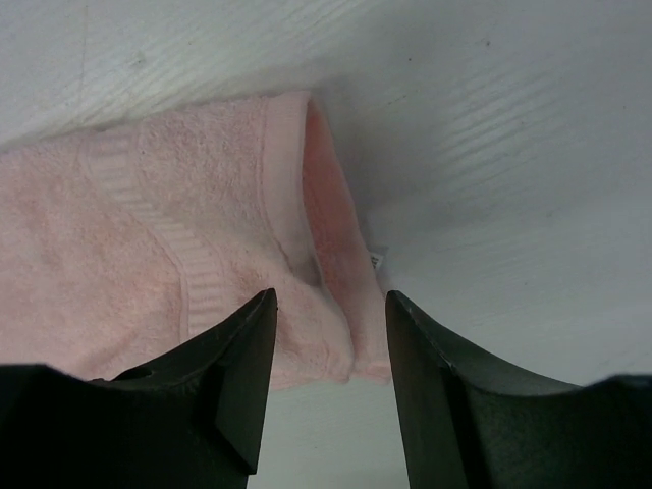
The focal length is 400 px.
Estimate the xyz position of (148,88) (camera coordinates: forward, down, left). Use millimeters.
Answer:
(154, -63, 72)

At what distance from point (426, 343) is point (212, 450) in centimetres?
5.0

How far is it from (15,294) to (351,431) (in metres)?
0.21

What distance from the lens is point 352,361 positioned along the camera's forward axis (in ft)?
0.67

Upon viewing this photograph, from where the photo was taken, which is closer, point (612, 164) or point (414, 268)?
point (612, 164)

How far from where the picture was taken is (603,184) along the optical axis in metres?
0.15

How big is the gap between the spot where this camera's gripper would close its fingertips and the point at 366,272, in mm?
37

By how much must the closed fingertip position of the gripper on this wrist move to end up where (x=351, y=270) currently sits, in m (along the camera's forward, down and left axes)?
(0.032, -0.009, -0.009)

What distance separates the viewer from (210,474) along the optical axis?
0.07 metres

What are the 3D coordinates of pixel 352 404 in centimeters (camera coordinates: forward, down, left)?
(23.4, 9.0, -1.1)

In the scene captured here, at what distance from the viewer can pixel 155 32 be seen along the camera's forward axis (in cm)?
14.3

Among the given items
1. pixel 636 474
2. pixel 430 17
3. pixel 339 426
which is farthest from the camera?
pixel 339 426

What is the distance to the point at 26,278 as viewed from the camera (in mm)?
217

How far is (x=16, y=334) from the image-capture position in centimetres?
24.3

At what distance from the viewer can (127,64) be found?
0.15 meters

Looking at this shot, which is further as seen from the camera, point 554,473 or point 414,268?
point 414,268

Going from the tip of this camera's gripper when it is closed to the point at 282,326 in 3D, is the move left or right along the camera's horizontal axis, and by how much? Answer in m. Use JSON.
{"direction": "left", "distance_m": 0.024}

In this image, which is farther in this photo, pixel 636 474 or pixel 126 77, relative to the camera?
pixel 126 77

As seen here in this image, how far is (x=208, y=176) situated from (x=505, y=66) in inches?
4.40

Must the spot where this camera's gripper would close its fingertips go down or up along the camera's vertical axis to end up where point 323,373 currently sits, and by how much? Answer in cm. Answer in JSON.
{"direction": "down", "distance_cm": 4.6}

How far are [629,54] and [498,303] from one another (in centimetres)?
10.6

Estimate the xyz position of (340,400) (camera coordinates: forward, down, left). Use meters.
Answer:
(0.234, 0.088, -0.004)

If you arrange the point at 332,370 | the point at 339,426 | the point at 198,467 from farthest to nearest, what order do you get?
the point at 339,426, the point at 332,370, the point at 198,467

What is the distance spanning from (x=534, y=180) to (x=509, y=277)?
1.78 inches

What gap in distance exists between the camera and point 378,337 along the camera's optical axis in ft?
0.67

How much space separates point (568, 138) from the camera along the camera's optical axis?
0.14m

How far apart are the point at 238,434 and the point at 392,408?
158 millimetres
